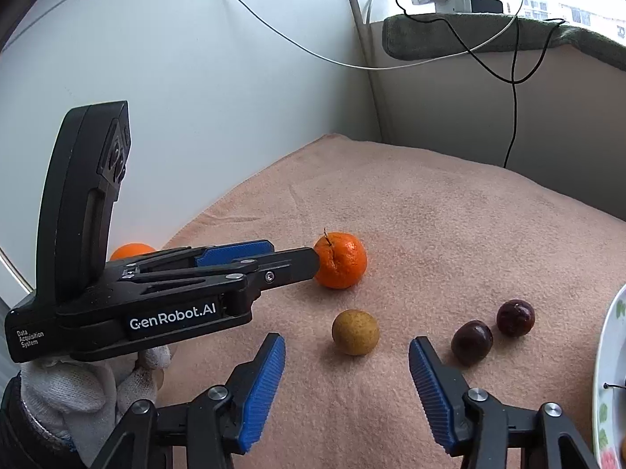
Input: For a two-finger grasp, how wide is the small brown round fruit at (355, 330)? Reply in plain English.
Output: Around 2.7 centimeters across.
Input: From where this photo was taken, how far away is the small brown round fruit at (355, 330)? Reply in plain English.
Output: Looks like 14.6 centimeters.
